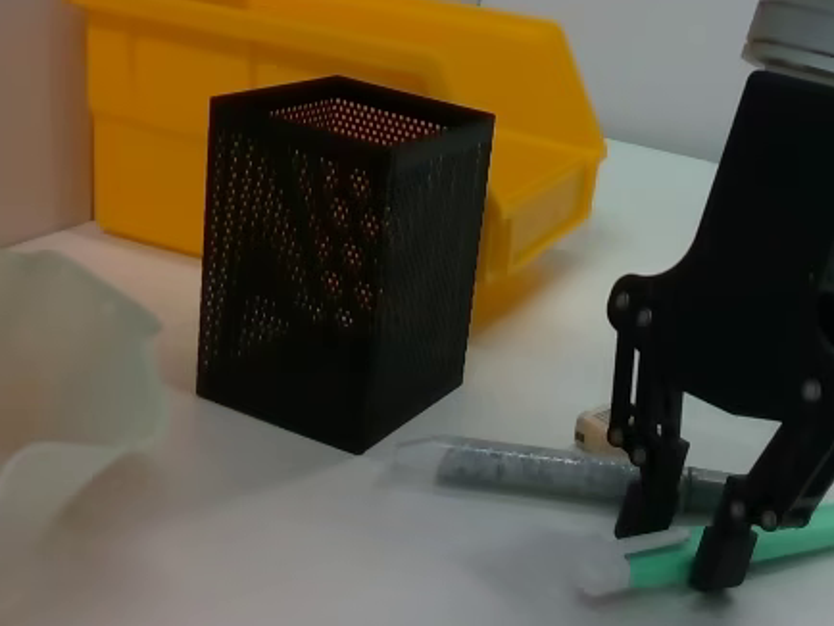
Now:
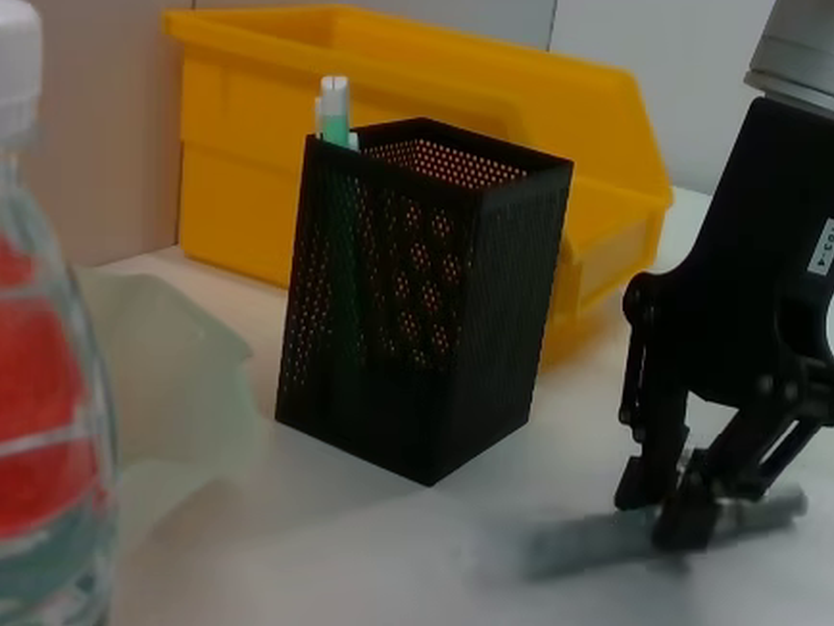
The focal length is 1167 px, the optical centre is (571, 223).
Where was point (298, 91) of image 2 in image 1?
[208, 53]
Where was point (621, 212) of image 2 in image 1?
[554, 166]
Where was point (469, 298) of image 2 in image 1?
[389, 259]
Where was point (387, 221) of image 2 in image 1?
[299, 183]
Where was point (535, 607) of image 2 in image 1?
[468, 572]
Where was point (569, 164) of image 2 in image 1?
[491, 117]
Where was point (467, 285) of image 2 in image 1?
[386, 245]
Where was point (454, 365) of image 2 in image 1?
[377, 329]
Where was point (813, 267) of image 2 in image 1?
moved
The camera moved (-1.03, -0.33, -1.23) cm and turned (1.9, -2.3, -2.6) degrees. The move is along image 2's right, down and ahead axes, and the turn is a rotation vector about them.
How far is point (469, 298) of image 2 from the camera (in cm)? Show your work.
Match in image 1: (389, 259)
Lens distortion: small
With the camera's turn undone = (389, 259) rotated by (-1.9, 2.3, 2.6) degrees = (434, 290)
Disparity in x = 434 − 469 = -35 px
Pixels from centre = 434 − 571 = -137 px
Depth = (focal length × move right − pixels from centre × move ahead) ÷ disparity = (1167 × (-1.03) − (-137) × (-1.23)) ÷ (-35) = (-1202.01 − 168.51) ÷ (-35) = -1370.52 ÷ (-35) = 39.2 cm
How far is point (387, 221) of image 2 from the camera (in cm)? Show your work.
Match in image 1: (299, 183)
Lens distortion: small
With the camera's turn undone = (299, 183) rotated by (-1.9, 2.3, 2.6) degrees = (349, 211)
Disparity in x = 349 − 387 = -38 px
Pixels from centre = 349 − 571 = -222 px
Depth = (focal length × move right − pixels from centre × move ahead) ÷ disparity = (1167 × (-1.03) − (-222) × (-1.23)) ÷ (-38) = (-1202.01 − 273.06) ÷ (-38) = -1475.07 ÷ (-38) = 38.8 cm
